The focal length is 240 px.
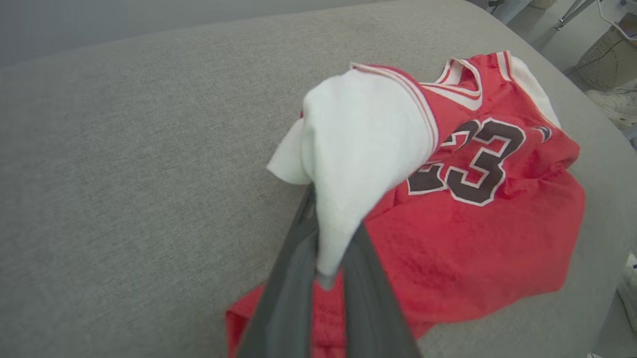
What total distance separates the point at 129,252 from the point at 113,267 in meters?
0.01

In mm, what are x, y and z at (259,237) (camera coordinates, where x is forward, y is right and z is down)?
(153, -37, 42)

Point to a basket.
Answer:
(609, 55)

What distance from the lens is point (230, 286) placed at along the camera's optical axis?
137 mm

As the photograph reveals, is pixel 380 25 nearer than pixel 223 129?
No

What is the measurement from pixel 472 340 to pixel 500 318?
3.1cm

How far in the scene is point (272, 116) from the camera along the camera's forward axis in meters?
0.20

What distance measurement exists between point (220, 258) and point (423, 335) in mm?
138

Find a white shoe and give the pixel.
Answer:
(614,105)

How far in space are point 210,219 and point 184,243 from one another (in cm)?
1.9

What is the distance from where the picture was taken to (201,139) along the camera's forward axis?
6.87 inches

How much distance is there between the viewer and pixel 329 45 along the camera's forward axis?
267mm

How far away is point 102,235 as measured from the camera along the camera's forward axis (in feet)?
0.43

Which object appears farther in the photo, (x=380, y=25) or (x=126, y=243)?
(x=380, y=25)

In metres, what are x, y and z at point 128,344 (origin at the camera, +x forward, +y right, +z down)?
(0.115, -0.094, 0.086)

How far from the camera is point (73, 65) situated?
0.611ft

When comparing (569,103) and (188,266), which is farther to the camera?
(569,103)

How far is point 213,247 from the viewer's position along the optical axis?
14.4 centimetres

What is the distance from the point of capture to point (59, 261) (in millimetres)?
122

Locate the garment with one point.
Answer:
(482, 233)
